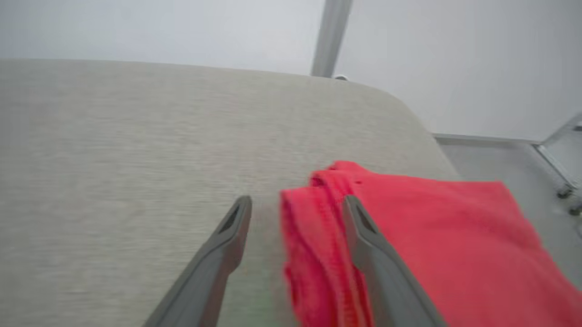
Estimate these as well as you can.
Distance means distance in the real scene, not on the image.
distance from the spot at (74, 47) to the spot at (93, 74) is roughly 8.3 in
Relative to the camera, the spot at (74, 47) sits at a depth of 15.2 in.
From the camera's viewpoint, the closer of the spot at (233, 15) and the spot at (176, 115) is the spot at (176, 115).
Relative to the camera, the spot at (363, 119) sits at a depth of 11.4 in.
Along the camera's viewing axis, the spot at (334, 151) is 9.3 in out.
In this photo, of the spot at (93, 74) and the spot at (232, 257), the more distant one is the spot at (93, 74).
